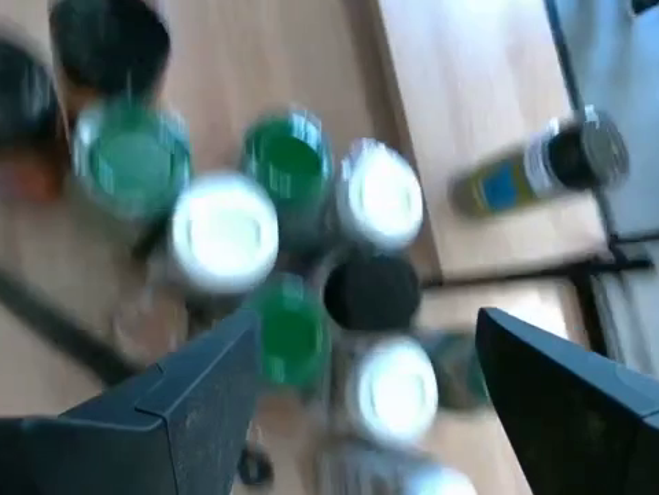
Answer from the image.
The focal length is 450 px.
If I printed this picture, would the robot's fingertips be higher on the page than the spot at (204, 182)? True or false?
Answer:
False.
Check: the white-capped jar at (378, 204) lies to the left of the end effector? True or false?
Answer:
false
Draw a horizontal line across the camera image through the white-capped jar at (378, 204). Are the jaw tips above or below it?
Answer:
The jaw tips appear below the white-capped jar at (378, 204) in the camera image.
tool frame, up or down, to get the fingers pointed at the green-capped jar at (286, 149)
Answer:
Move the gripper up.
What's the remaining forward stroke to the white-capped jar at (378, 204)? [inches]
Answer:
4.6 inches along the approach axis.
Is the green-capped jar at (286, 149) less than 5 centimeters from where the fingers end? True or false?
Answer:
false
